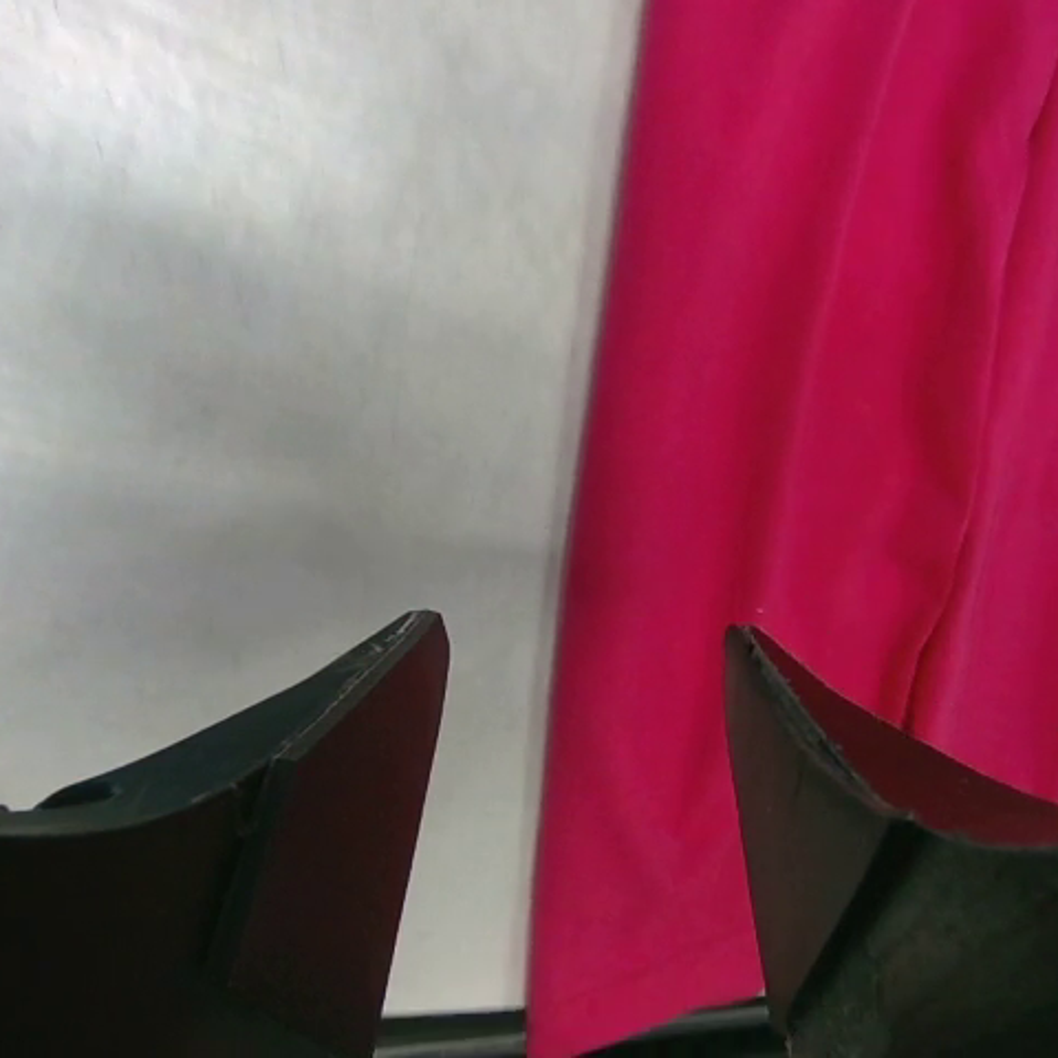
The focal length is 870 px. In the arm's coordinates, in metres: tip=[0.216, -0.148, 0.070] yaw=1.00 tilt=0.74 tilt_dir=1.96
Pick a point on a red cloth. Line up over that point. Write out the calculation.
Red cloth: pixel (926, 232)
Spot straight below the gripper: (480, 551)
Offset right in the picture ≈ 0.115 m
Offset up in the picture ≈ 0.070 m
Picture right, in the arm's axes = (cos(yaw), sin(yaw)) = (cos(1.00), sin(1.00)) = (0.540, 0.841)
Picture up, in the arm's axes = (-sin(yaw), cos(yaw)) = (-0.841, 0.540)
Move = offset right · picture right + offset up · picture up = 0.115 · (0.540, 0.841) + 0.070 · (-0.841, 0.540) = (0.003, 0.135) m
Goal = tip + move = (0.216, -0.148) + (0.003, 0.135) = (0.219, -0.013) m
Length of the move = √(0.003² + 0.135²) = 0.135 m
Lined up to begin with (within 0.02 m)? 0.135 ≥ 0.02, so no
